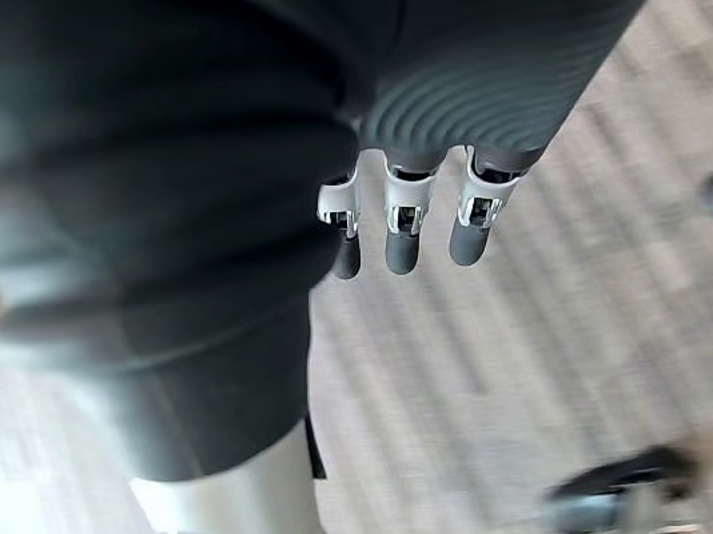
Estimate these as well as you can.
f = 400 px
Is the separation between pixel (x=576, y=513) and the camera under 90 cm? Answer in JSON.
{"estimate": true}
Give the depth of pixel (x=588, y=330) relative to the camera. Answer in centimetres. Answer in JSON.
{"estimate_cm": 50.7}
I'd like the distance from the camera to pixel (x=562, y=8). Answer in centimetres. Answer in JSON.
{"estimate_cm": 6.4}
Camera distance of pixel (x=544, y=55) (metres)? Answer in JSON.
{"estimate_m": 0.073}
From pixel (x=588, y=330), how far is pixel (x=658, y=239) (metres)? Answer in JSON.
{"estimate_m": 0.138}
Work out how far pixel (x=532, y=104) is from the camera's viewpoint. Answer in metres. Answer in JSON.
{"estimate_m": 0.085}
